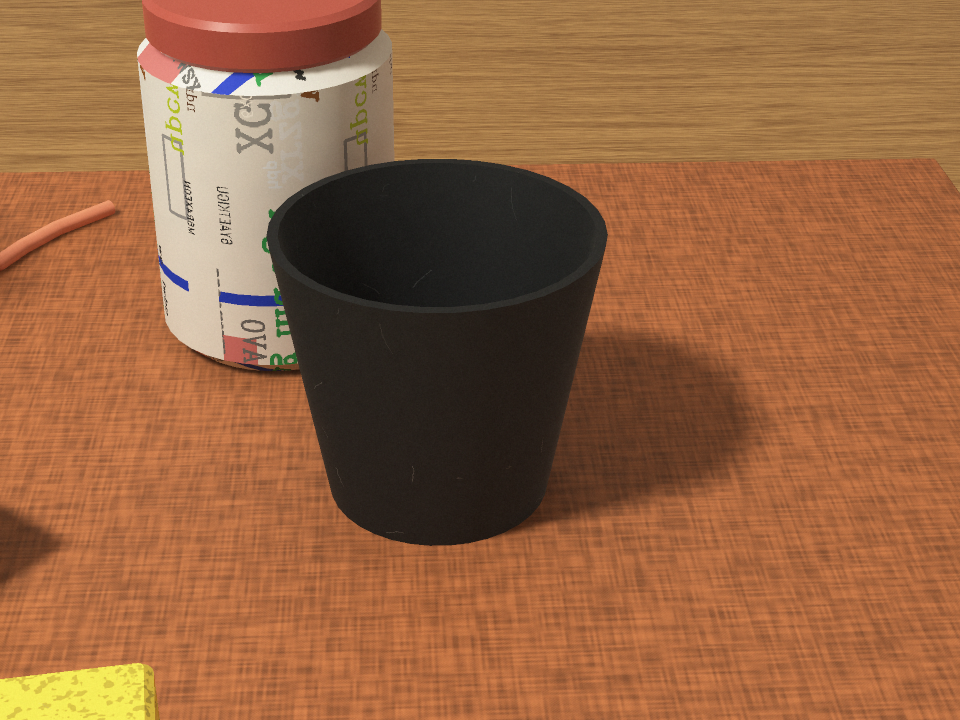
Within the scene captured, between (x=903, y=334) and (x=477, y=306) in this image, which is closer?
(x=477, y=306)

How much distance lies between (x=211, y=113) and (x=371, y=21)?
0.056m

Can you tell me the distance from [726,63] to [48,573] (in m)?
2.299

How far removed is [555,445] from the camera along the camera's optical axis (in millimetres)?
458

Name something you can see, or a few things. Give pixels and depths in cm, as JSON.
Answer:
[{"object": "cup", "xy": [437, 379], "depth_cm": 40.9}]

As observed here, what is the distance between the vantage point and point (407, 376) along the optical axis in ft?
1.343

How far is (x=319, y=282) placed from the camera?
462mm

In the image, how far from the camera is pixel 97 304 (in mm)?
564

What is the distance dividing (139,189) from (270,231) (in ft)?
0.753

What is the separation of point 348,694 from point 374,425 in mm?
70

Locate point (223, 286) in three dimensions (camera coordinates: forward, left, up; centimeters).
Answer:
(50.7, 8.1, 2.3)

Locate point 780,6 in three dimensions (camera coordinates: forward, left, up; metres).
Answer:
(2.853, -0.532, 0.626)

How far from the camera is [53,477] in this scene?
1.561 feet

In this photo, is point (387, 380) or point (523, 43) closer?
point (387, 380)

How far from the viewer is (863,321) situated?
559 mm

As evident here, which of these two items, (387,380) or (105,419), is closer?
(387,380)

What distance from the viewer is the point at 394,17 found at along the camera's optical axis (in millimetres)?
2785

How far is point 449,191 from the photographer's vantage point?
1.554 feet
